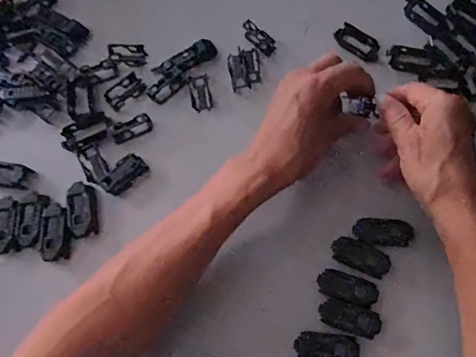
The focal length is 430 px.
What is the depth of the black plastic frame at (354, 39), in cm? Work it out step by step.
Opposite edges: (334, 32), (378, 58)
Actual span: about 5.3 cm
Span in the image = sqrt((378 - 334)^2 + (58 - 32)^2) = 51 px
Distance from the camera = focal length * actual span / span in the image = 430 * 5.3 / 51 = 44.7 cm
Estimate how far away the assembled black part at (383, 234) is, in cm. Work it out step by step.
Opposite edges: (351, 230), (414, 234)
Actual span: about 5.3 cm
Span in the image = sqrt((414 - 351)^2 + (234 - 230)^2) = 63 px
Distance from the camera = focal length * actual span / span in the image = 430 * 5.3 / 63 = 36.2 cm
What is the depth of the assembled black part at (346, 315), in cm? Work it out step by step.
Opposite edges: (318, 307), (381, 328)
Actual span: about 5.4 cm
Span in the image = sqrt((381 - 318)^2 + (328 - 307)^2) = 66 px
Distance from the camera = focal length * actual span / span in the image = 430 * 5.4 / 66 = 35.2 cm
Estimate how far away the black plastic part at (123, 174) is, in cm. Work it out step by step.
Opposite edges: (105, 191), (142, 158)
Actual span: about 4.5 cm
Span in the image = sqrt((142 - 105)^2 + (191 - 158)^2) = 50 px
Distance from the camera = focal length * actual span / span in the image = 430 * 4.5 / 50 = 38.7 cm
